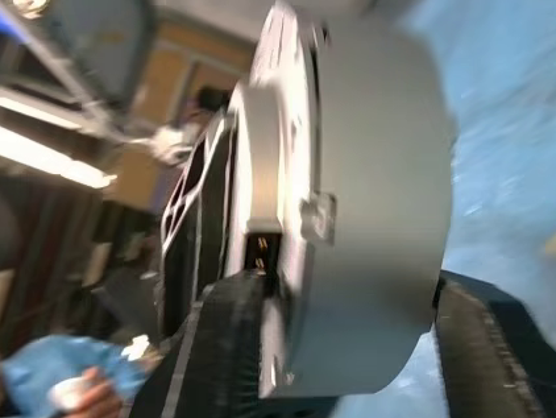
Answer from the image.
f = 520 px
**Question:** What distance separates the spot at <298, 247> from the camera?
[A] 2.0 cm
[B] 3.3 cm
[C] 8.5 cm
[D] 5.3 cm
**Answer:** [C] 8.5 cm

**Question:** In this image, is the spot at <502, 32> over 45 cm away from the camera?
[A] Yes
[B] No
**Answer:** [B] No

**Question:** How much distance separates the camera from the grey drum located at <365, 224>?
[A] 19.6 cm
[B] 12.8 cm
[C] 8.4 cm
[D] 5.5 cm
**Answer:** [C] 8.4 cm

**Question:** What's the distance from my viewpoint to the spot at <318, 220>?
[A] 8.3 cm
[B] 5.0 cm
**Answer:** [A] 8.3 cm

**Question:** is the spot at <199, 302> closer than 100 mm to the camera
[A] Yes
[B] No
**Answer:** [A] Yes

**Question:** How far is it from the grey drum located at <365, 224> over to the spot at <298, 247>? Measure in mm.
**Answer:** 12 mm

